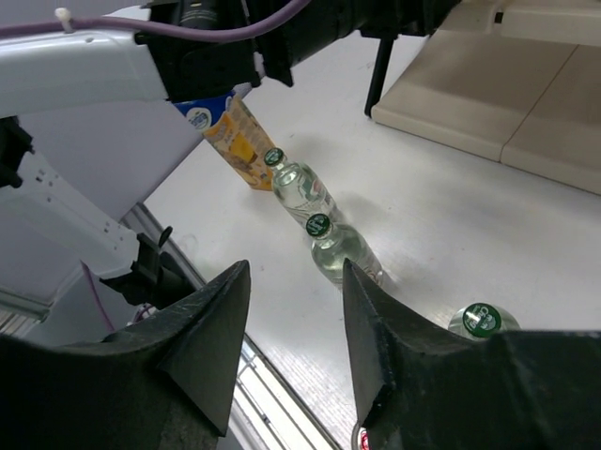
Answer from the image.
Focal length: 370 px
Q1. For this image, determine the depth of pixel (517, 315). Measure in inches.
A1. 16.4 in

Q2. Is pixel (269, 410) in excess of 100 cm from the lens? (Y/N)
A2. N

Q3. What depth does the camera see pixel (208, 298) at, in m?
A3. 0.102 m

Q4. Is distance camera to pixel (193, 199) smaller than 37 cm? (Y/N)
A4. N

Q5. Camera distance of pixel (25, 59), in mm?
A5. 267 mm

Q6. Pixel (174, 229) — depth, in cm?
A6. 74.5 cm

